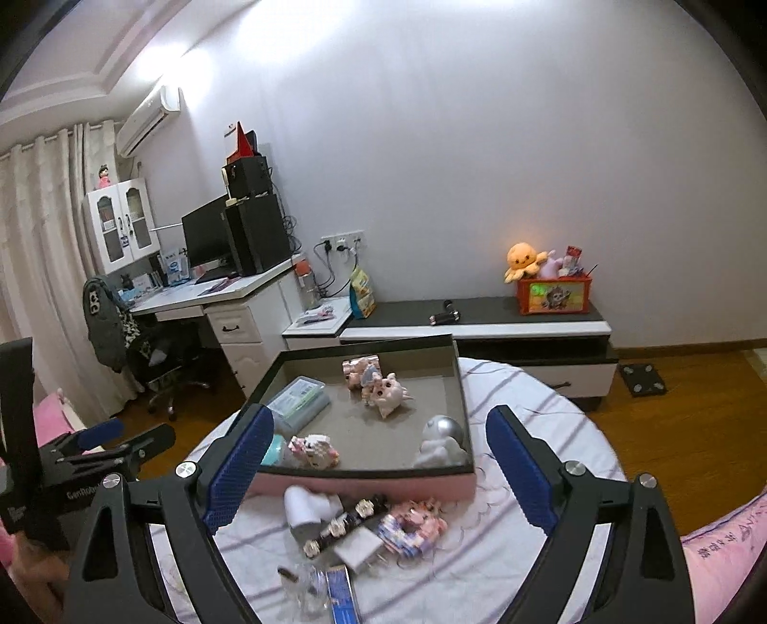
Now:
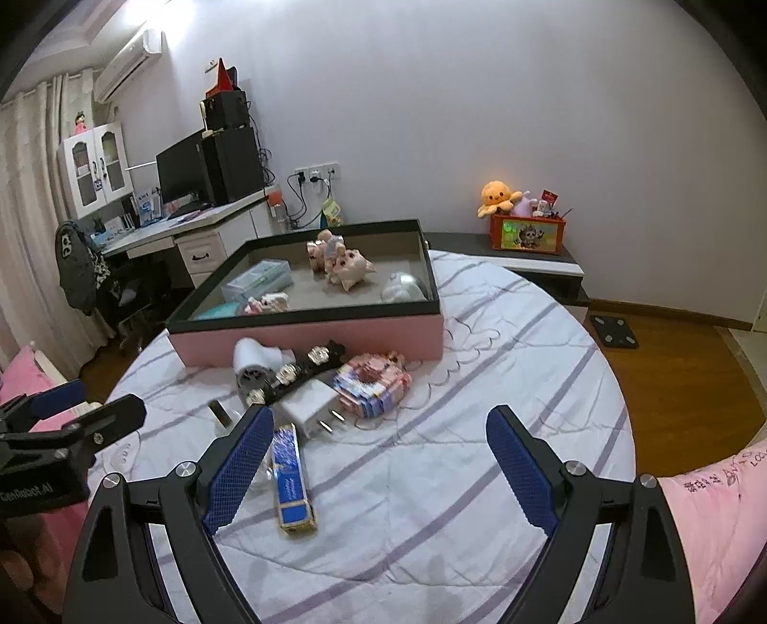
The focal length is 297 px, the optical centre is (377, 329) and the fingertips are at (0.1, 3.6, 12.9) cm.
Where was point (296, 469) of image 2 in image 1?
[350, 605]
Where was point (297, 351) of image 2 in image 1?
[343, 496]
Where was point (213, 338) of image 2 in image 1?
[263, 479]
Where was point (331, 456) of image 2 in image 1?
[376, 589]
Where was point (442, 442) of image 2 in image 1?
[470, 580]
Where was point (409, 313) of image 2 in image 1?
[445, 473]
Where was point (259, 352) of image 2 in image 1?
[309, 502]
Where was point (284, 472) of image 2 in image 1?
[340, 606]
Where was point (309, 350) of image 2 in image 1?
[356, 503]
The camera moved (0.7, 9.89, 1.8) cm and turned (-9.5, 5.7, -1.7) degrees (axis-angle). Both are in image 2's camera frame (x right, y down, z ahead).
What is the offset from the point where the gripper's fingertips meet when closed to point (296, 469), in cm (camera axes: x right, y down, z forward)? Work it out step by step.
In image 1: (350, 605)
Lens distortion: too large to triangulate
Depth: about 17.2 cm
Right of the camera: about -5.3 cm
Down from the camera: about 9.1 cm
Offset = (right, down, depth) - fingertips = (-5.3, 9.1, 17.2) - (0.1, 3.6, 12.9) = (-5.4, 5.5, 4.3) cm
Between the fingers? no
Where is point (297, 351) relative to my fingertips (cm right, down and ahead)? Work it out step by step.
In image 1: (343, 496)
Lens distortion: too large to triangulate
Depth: about 26.0 cm
Right of the camera: about -7.2 cm
Down from the camera: about 2.0 cm
Offset = (right, down, depth) - fingertips = (-7.2, 2.0, 26.0) - (0.1, 3.6, 12.9) = (-7.3, -1.6, 13.1) cm
Between the fingers? no
